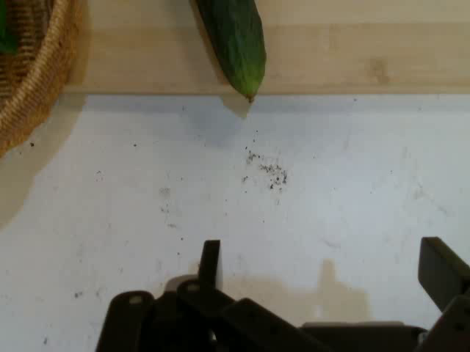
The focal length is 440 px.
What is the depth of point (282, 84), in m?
0.326
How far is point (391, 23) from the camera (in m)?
0.324
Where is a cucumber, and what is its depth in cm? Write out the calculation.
Location: (232, 21)
Endpoints: (216, 53), (263, 37)
Size in pixels = sqrt((263 - 216)^2 + (53 - 37)^2) = 50 px
Physical size: about 3.2 cm
Depth = focal length * physical size / size in pixels = 440 * 3.2 / 50 = 28.2 cm
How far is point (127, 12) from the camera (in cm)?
33.4
